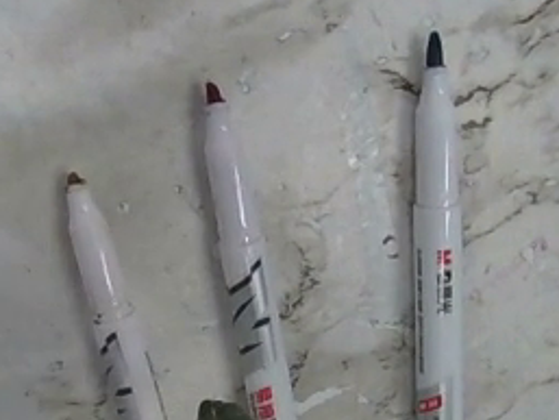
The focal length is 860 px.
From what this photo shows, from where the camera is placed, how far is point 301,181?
19.0 cm

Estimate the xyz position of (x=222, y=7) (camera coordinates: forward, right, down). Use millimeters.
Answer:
(176, -12, -40)

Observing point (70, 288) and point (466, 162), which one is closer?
point (70, 288)

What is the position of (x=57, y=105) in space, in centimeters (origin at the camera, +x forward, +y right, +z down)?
(16.9, -4.4, -2.1)

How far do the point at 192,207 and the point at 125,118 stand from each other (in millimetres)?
24

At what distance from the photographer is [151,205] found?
0.590 feet

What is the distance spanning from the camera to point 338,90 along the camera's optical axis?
18.8cm

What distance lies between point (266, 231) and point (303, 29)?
43 mm

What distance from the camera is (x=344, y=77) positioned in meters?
0.19

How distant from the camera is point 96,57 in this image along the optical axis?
0.555 ft

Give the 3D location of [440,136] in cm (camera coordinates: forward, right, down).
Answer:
(19.1, 3.3, -1.5)

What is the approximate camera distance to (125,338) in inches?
7.02

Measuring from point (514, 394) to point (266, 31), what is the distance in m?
0.11

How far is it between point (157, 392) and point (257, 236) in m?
0.04

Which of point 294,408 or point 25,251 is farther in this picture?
point 294,408

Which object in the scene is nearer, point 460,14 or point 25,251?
point 25,251

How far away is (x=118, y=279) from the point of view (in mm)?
177

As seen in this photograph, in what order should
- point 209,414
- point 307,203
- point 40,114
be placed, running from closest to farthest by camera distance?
point 209,414, point 40,114, point 307,203

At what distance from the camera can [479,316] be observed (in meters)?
0.21

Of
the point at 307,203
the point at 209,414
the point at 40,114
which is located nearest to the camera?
the point at 209,414

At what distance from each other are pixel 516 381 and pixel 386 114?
0.08m

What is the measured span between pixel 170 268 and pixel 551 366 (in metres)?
0.10

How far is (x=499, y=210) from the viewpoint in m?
0.21
